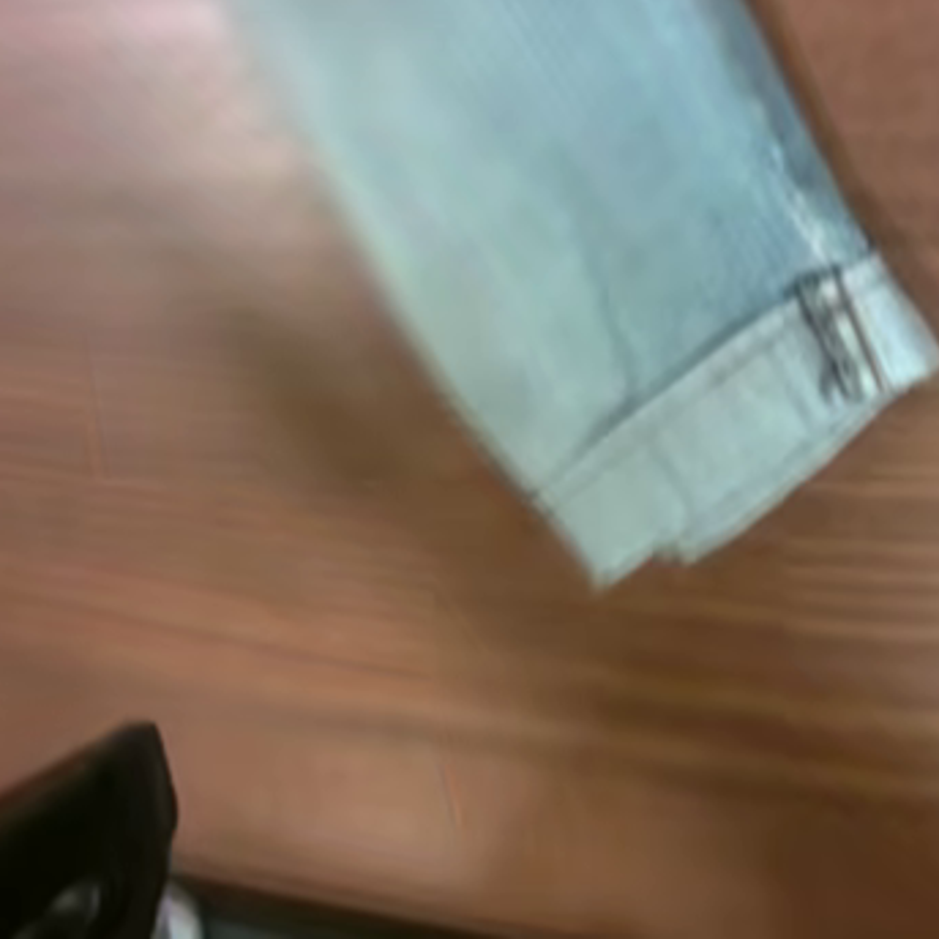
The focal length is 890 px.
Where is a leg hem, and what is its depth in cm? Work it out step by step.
Position in the image: (719, 462)
Endpoints: (580, 553), (906, 301)
Size in the image = √((906 - 580)² + (553 - 301)²) = 412 px
True size ≈ 12.8 cm
Depth = focal length · true size / size in the image = 890 · 12.8 / 412 = 27.7 cm
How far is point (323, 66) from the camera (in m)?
0.270
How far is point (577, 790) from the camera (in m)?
0.322
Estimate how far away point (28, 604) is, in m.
0.360
